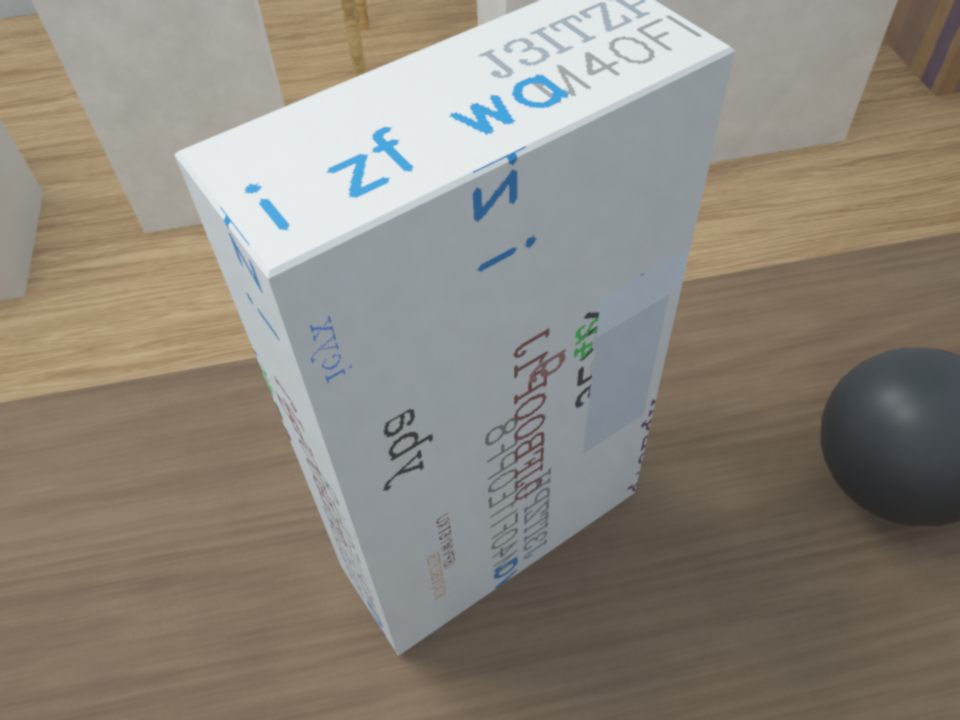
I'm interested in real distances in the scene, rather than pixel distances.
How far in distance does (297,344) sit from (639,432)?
0.468 ft

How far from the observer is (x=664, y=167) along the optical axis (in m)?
0.17

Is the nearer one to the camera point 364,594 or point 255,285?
point 255,285

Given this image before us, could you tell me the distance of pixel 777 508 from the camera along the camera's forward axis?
284 millimetres

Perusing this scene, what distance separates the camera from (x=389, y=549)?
0.21 metres

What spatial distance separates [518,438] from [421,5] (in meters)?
2.18

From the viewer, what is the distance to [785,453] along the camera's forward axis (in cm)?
29.7

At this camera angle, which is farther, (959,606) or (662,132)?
(959,606)

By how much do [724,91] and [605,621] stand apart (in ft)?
0.55

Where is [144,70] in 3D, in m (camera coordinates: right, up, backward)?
(-0.565, 0.488, -1.410)

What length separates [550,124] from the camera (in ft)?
0.47

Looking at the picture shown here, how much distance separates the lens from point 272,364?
0.554 feet

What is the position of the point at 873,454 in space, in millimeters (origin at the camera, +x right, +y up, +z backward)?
(117, -28, -249)

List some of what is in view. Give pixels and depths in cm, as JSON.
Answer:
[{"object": "ball", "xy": [898, 436], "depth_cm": 24.4}]

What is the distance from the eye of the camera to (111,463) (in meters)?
0.30

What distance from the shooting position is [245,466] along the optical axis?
0.30 metres

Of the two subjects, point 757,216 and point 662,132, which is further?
point 757,216

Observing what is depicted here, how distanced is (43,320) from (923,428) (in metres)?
1.61
